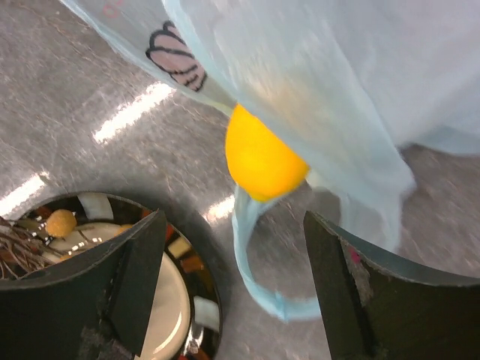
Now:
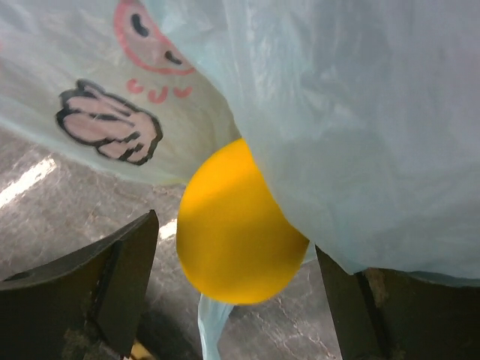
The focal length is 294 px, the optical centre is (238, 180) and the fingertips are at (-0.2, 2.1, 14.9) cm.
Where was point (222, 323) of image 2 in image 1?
[251, 224]
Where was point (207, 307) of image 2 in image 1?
[239, 210]
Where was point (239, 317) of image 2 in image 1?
[257, 223]
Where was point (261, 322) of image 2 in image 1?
[274, 225]
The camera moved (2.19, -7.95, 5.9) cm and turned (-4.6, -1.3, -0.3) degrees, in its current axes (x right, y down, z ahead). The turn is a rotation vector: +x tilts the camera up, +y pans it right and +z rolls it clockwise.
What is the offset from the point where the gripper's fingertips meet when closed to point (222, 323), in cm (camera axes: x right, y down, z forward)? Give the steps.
Match in image 1: (251, 224)
Lens distortion: small
Without the rotation = (251, 224) rotated by (4.6, 1.3, 0.3) degrees = (257, 200)
Disparity in y = 200 - 323 = -123 px
Pixels from centre = 200 - 180 = 20 px
Depth = (focal length × move down - pixels from centre × move ahead) / disparity = (294 × (-7.95) - 20 × 5.9) / (-123) = (-2337.3 - 118) / (-123) = -2455.3 / (-123) = 20.0 cm
Right of the camera = (x - centre x) × depth / focal length = (222 - 238) × 20.0 / 294 = -1.1 cm
Down from the camera = (y - centre y) × depth / focal length = (323 - 180) × 20.0 / 294 = 9.7 cm
Offset = (right, down, depth) - fingertips = (-1.1, 9.7, 20.0) - (-0.2, 2.1, 14.9) = (-0.9, 7.6, 5.1) cm
Would the fingertips close on that exact spot? no
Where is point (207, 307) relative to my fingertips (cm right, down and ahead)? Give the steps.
Match in image 1: (239, 210)
Lens distortion: small
Without the rotation = (239, 210) rotated by (4.6, 1.3, 0.3) degrees = (246, 186)
Disparity in y = 186 - 307 = -121 px
Pixels from centre = 186 - 180 = 6 px
Depth = (focal length × move down - pixels from centre × move ahead) / disparity = (294 × (-7.95) - 6 × 5.9) / (-121) = (-2337.3 - 35.4) / (-121) = -2372.7 / (-121) = 19.6 cm
Right of the camera = (x - centre x) × depth / focal length = (207 - 238) × 19.6 / 294 = -2.1 cm
Down from the camera = (y - centre y) × depth / focal length = (307 - 180) × 19.6 / 294 = 8.5 cm
Offset = (right, down, depth) - fingertips = (-2.1, 8.5, 19.6) - (-0.2, 2.1, 14.9) = (-1.9, 6.4, 4.7) cm
Would the fingertips close on that exact spot? no
